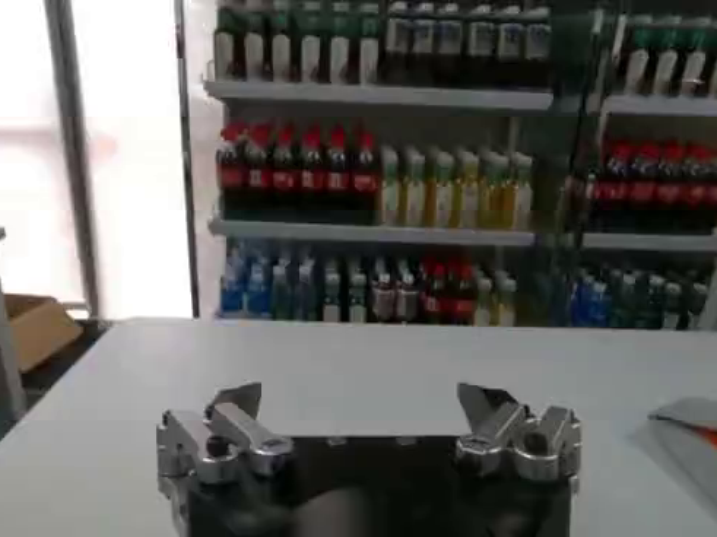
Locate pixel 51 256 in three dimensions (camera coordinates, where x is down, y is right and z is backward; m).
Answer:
(-0.053, -1.308, -1.976)

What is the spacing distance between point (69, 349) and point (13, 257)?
47.0 cm

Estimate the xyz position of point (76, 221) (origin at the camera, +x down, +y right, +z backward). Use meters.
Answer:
(-0.192, -1.142, -1.885)

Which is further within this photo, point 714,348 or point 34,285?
point 34,285

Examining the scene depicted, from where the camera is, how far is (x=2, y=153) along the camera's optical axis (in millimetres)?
1840

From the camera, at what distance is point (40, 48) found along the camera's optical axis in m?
1.729

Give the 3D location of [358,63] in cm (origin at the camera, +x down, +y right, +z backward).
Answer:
(-51.9, -0.2, -122.6)

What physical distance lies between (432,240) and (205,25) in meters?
0.822

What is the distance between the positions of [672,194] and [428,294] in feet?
2.328

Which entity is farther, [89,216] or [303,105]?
[89,216]

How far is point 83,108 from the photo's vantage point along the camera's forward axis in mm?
1798

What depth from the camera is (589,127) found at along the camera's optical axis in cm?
115.2

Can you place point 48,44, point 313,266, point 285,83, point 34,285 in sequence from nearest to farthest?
point 285,83
point 313,266
point 48,44
point 34,285

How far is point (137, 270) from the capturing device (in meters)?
2.016

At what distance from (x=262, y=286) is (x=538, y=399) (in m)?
0.998

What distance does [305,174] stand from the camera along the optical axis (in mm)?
1270

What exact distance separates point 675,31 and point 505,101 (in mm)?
457

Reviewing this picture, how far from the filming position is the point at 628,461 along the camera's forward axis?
377 mm

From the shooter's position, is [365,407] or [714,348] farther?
[714,348]

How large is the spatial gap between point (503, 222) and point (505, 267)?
20.4cm

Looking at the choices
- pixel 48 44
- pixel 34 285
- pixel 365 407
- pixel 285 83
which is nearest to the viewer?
pixel 365 407

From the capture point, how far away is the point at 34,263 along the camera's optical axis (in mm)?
1986

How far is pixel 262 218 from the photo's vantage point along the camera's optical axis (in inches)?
50.96
